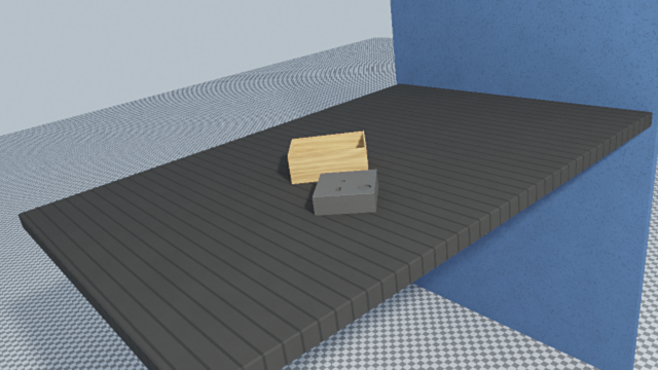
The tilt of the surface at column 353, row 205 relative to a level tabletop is 90 degrees.
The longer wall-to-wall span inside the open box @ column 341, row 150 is 0.130 m.
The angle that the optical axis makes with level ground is 22 degrees.
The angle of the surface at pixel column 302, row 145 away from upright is 0 degrees.
